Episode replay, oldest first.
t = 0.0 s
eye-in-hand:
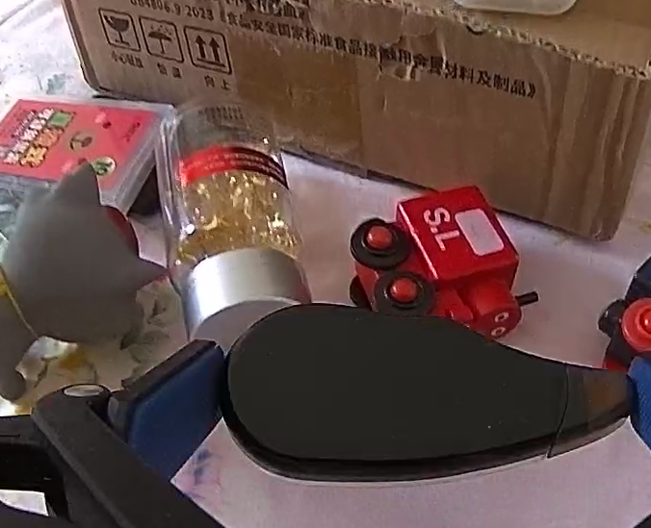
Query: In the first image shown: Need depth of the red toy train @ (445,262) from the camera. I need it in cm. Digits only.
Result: 21.7
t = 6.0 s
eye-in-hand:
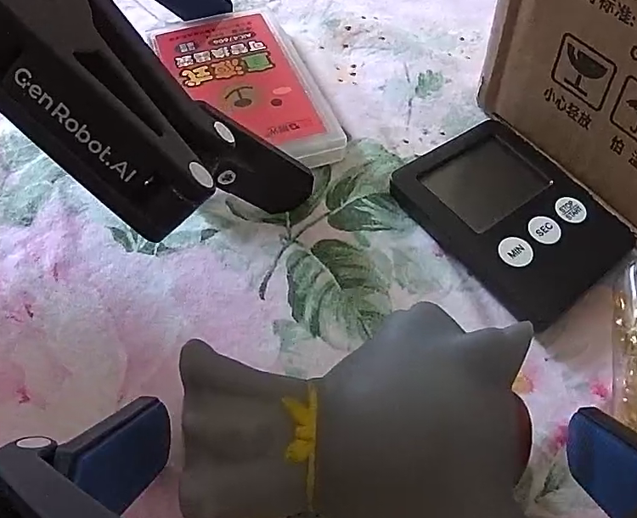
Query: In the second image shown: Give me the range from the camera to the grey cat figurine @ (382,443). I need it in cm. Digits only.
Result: 11.5
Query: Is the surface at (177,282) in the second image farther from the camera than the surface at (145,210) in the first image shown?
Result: no
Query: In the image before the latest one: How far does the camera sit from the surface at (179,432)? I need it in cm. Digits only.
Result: 12.2
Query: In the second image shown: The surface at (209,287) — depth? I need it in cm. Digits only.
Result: 18.4
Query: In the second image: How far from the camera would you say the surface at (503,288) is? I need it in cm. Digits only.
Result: 17.5
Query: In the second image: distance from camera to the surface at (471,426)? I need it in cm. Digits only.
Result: 11.5
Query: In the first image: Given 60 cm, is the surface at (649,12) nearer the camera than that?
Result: yes
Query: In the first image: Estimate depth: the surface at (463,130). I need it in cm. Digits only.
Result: 23.4
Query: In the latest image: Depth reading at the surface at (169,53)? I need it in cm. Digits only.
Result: 23.2
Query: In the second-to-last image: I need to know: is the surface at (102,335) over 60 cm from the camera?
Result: no
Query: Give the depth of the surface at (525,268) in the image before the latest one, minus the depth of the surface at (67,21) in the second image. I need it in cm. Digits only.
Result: 12.2
